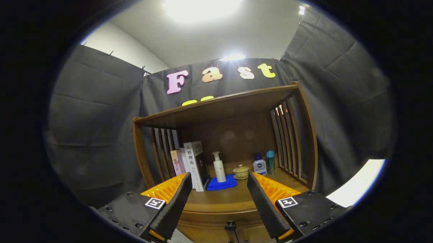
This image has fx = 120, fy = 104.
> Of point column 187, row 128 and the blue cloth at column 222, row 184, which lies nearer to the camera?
the blue cloth at column 222, row 184
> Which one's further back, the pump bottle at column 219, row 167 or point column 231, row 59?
point column 231, row 59
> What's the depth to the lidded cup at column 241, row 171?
499 millimeters
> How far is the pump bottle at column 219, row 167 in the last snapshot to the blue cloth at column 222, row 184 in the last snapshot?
91 millimeters
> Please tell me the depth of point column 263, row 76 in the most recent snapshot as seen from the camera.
1152 millimeters
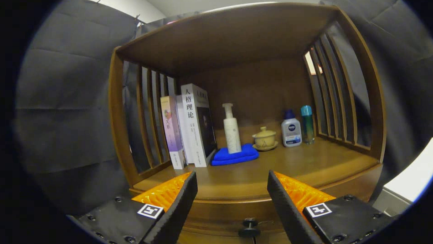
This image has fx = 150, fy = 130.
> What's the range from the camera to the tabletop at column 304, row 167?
269 millimeters
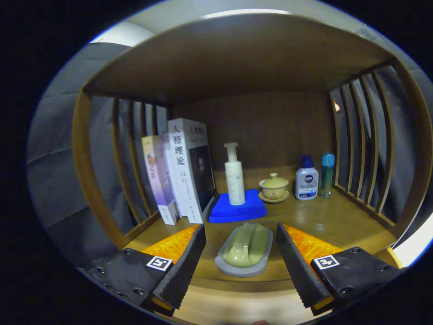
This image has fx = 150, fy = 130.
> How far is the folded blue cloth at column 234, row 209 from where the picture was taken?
317 millimeters
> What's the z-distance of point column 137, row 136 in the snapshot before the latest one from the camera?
905 millimeters
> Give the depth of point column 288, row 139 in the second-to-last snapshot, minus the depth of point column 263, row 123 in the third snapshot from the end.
-183 millimeters
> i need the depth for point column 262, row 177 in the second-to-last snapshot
284 millimeters
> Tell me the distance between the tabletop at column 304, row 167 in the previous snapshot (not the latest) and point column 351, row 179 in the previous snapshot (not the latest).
119 millimeters
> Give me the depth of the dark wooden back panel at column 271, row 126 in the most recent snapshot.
407 millimeters
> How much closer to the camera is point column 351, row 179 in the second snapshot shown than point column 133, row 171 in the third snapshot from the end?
539 millimeters
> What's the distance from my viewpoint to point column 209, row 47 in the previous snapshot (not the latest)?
358 millimeters
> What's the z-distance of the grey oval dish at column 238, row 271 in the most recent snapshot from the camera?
142 millimeters
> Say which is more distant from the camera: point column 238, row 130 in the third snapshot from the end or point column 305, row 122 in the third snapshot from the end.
point column 238, row 130 in the third snapshot from the end
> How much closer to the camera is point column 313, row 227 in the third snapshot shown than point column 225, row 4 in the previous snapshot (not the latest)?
1543 millimeters
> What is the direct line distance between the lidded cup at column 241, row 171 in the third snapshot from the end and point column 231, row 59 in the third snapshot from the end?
1399 millimeters
